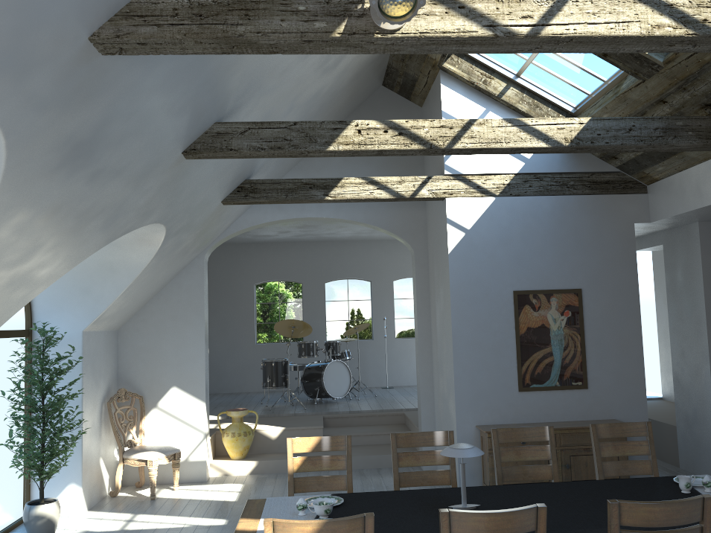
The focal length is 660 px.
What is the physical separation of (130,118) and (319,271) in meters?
9.51

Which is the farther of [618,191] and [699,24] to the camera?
[618,191]

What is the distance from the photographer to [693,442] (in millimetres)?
7318

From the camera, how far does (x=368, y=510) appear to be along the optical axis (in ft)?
12.4

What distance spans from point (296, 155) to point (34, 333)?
11.8ft

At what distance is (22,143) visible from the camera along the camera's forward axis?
3.18m

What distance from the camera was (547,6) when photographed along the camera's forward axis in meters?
3.03

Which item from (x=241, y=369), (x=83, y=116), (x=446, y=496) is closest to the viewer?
(x=83, y=116)

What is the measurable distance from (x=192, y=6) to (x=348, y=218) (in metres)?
5.30

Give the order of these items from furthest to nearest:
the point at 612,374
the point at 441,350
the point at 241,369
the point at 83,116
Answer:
1. the point at 241,369
2. the point at 441,350
3. the point at 612,374
4. the point at 83,116

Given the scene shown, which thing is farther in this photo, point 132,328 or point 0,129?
point 132,328

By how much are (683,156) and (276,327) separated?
659cm

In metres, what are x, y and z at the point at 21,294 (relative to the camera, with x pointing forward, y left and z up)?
(4.68, 2.35, -0.20)

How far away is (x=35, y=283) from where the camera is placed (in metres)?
4.73

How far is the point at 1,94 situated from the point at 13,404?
445 cm

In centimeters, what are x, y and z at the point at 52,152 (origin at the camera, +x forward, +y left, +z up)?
(346, 158, 59)

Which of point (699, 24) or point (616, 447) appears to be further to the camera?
point (616, 447)

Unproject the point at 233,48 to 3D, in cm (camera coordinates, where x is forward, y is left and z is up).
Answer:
(306, 57, 101)

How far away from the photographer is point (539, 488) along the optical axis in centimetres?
411

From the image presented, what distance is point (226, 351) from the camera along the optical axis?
13.0 meters

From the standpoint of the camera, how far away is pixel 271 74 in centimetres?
500

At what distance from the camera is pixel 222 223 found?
766 cm

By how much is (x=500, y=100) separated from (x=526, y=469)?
394cm
